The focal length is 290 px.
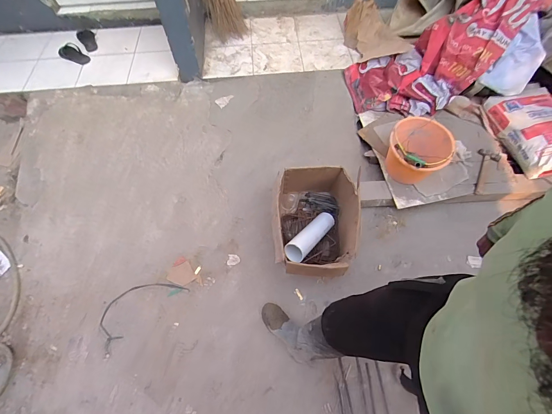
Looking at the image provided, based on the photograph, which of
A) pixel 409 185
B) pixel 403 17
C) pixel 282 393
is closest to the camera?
pixel 282 393

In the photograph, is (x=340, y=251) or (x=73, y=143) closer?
(x=340, y=251)

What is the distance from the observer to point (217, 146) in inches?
66.22

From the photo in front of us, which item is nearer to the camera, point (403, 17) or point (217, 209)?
point (217, 209)

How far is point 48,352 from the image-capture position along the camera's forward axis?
131.6 centimetres

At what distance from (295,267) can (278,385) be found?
0.509m

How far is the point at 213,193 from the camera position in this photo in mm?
1620

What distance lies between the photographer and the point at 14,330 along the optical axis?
1.368 meters

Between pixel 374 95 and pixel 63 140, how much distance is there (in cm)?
181.7

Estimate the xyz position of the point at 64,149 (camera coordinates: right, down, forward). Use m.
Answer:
(-1.187, -0.325, 1.641)

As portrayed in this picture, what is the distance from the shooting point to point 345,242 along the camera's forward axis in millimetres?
1427

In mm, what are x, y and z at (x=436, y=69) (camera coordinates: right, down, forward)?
(915, -784, 1668)

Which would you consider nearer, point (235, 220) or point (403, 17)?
point (235, 220)

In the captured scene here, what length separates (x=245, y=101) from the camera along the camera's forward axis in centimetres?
175.0

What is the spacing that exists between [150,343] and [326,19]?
2232 mm

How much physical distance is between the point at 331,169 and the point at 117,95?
4.411ft

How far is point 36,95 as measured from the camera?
5.562ft

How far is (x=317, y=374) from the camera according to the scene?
4.052ft

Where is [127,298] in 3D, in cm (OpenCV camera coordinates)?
(-72.5, 44.6, 142.4)

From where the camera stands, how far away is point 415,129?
1465mm

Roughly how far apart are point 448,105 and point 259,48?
1216 millimetres

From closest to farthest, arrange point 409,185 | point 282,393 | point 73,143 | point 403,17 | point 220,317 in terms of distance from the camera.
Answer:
point 282,393
point 220,317
point 409,185
point 73,143
point 403,17

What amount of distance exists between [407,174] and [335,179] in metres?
0.410
